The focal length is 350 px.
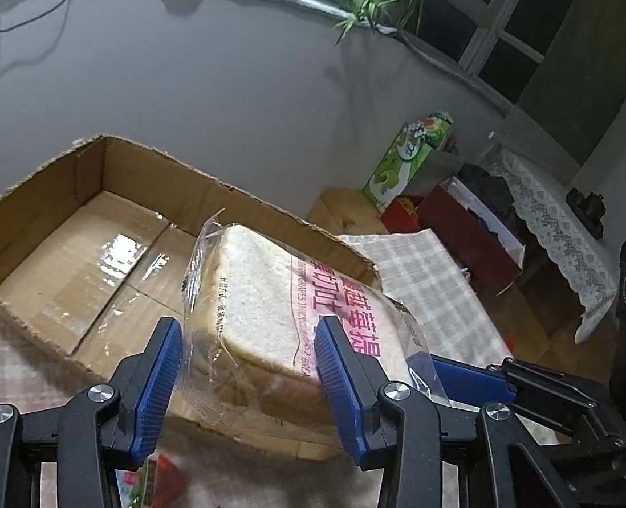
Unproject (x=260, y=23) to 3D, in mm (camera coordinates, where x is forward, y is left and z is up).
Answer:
(501, 75, 393)

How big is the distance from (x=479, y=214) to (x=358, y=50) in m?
0.547

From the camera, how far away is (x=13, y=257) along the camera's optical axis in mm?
181

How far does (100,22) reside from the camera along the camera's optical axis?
14.53 inches

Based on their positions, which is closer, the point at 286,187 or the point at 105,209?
the point at 105,209

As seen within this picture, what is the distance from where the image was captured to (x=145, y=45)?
17.26 inches

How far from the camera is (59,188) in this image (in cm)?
21.4

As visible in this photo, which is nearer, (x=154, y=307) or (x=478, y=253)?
(x=154, y=307)

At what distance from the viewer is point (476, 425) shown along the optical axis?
0.238 ft

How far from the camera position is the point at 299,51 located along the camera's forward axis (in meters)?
0.579

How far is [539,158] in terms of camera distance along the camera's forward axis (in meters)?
1.181

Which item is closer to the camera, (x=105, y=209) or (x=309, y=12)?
(x=105, y=209)

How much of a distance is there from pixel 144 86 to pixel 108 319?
461 mm

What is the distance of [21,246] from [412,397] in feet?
0.852

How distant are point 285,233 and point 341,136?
23.47 inches

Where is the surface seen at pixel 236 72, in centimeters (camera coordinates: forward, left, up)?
(55.8, 12.7, 32.6)

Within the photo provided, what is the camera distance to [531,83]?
881mm

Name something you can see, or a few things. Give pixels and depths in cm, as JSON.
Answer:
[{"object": "open cardboard box", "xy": [28, 198], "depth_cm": 18.0}, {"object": "green carton", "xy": [406, 158], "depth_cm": 87.6}]
